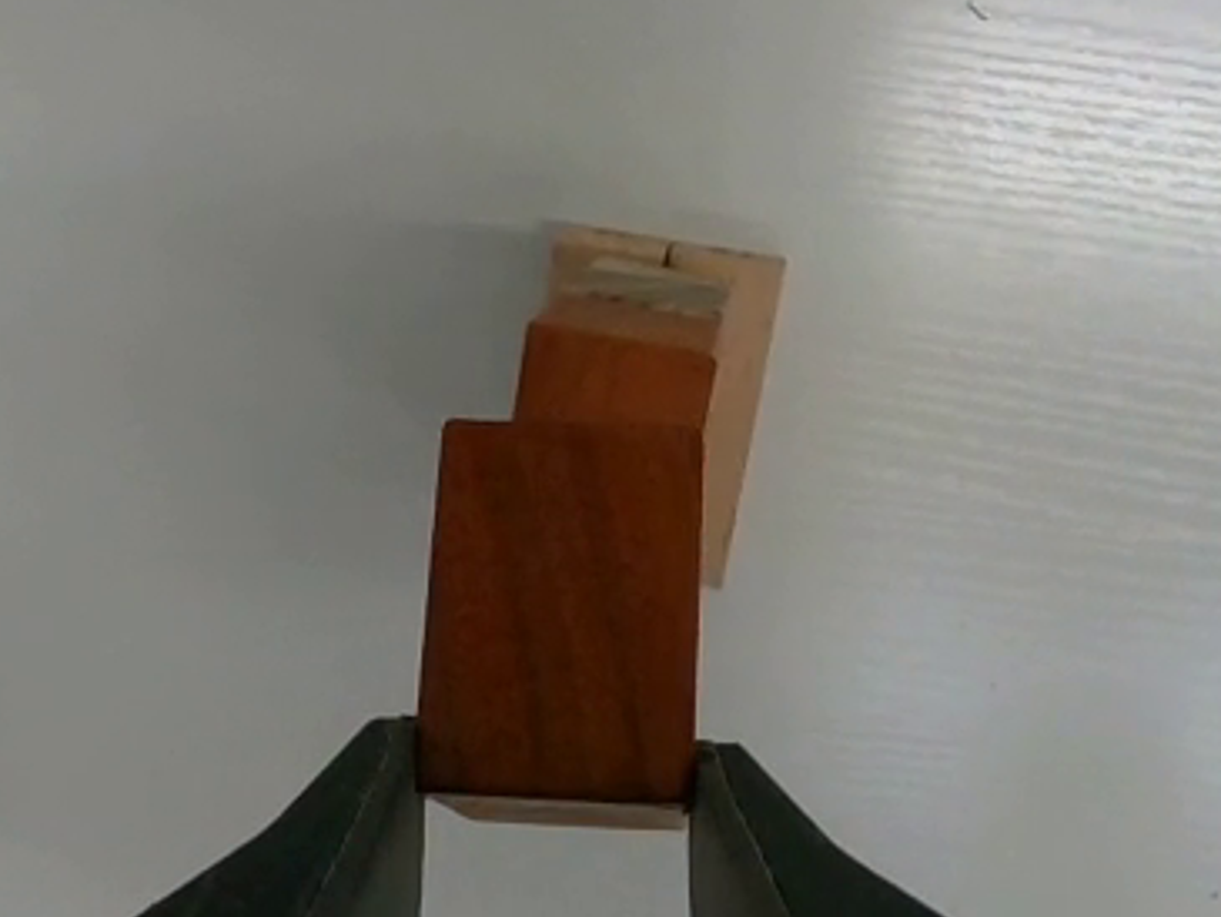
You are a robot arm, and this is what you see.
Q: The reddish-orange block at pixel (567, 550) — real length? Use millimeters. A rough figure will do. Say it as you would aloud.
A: forty-one millimetres
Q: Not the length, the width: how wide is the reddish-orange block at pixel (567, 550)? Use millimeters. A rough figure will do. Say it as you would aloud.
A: twenty-nine millimetres
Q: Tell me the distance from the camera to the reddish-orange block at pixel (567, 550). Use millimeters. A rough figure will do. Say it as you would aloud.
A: one hundred forty-three millimetres
